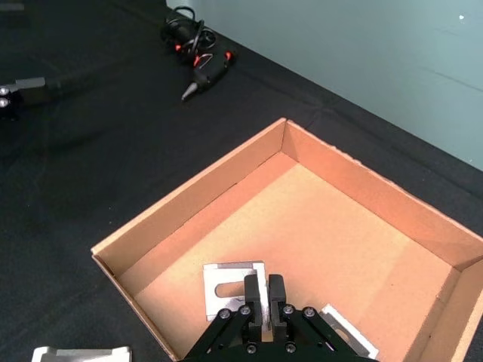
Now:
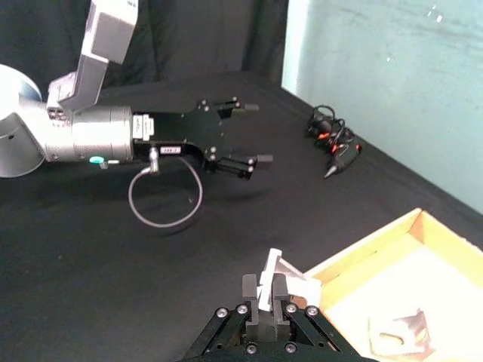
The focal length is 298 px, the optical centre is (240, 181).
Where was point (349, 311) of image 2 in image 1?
[189, 271]
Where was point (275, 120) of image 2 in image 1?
[132, 38]
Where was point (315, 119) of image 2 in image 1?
[169, 25]
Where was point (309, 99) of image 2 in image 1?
[206, 16]
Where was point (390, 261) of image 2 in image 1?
[254, 191]
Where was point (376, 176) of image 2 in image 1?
[252, 88]
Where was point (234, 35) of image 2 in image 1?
out of view
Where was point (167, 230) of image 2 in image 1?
out of view
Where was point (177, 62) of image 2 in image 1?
out of view
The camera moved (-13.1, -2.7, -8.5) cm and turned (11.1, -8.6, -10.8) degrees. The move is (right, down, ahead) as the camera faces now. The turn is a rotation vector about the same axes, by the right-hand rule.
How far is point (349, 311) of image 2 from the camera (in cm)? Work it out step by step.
In image 1: (189, 271)
Lens distortion: small
With the camera's turn undone = (189, 271) rotated by (-11.1, 8.6, 10.8) degrees = (209, 328)
Shift in x = 209 - 349 = -140 px
Pixels from centre = 209 - 240 = -31 px
Depth = (focal length · move right - pixels from centre · move ahead) / shift = (298 · (-13.1) - (-31) · (-8.5)) / (-140) = (-3903.8 - 263.5) / (-140) = -4167.3 / (-140) = 29.8 cm
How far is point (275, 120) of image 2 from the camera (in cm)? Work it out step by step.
In image 1: (132, 38)
Lens distortion: small
With the camera's turn undone = (132, 38) rotated by (-11.1, 8.6, 10.8) degrees = (206, 96)
Shift in x = 206 - 275 = -69 px
Pixels from centre = 206 - 240 = -34 px
Depth = (focal length · move right - pixels from centre · move ahead) / shift = (298 · (-13.1) - (-34) · (-8.5)) / (-69) = (-3903.8 - 289) / (-69) = -4192.8 / (-69) = 60.8 cm
